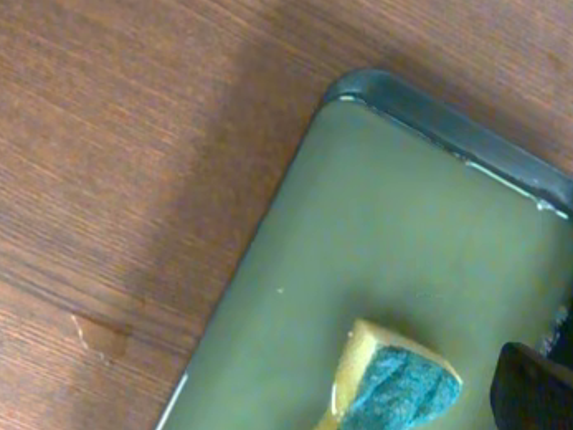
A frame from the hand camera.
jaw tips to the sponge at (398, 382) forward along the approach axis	118mm
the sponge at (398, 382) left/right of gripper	right
